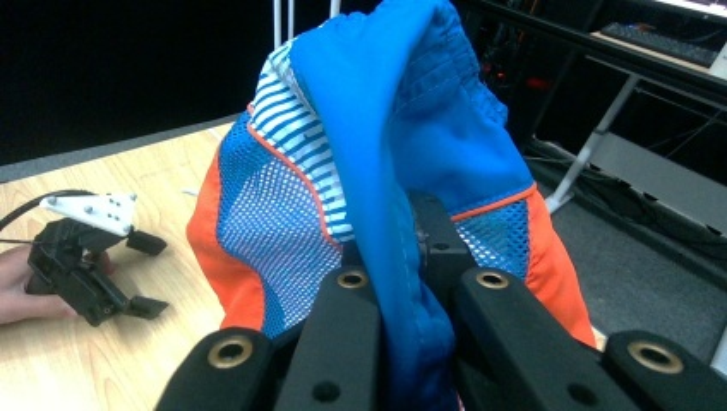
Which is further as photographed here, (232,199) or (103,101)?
(103,101)

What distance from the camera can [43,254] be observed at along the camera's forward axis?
0.344 m

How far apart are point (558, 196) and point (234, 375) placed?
1856mm

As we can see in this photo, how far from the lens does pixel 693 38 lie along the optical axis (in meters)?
1.244

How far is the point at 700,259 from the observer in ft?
5.113

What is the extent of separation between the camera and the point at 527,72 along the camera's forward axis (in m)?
2.021

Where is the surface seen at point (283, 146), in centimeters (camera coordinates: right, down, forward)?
(-2.3, -1.7, 10.7)

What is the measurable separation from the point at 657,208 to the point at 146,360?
85.05 inches

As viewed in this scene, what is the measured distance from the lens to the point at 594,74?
1.828m

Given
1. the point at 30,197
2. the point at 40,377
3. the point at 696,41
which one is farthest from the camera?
the point at 696,41

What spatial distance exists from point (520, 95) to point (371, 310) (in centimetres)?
215.7

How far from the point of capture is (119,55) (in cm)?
134.0

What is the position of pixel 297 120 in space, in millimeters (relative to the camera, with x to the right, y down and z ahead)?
(-18, -24, 105)

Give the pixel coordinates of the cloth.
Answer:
(386, 154)

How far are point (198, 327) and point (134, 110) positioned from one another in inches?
54.96

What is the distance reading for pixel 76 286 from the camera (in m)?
0.344

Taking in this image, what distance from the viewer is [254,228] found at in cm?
11.4
